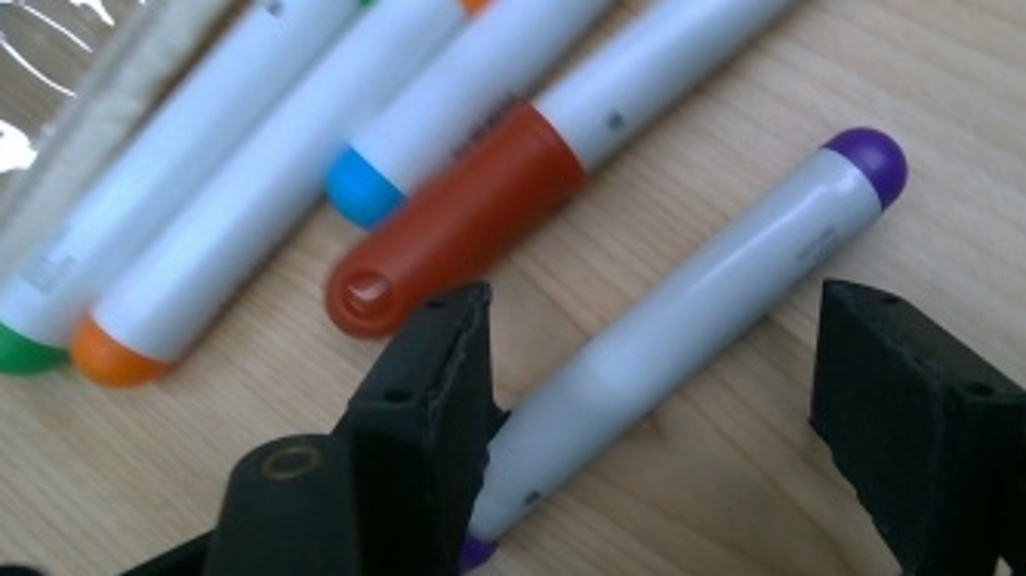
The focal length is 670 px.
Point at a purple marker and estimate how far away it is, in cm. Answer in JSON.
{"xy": [731, 281], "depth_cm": 10.3}
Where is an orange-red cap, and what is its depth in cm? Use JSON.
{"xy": [513, 177], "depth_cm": 10.8}
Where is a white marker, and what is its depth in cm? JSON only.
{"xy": [281, 32], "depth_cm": 11.5}
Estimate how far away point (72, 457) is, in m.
0.121
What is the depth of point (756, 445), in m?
0.112
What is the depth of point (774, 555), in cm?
10.9
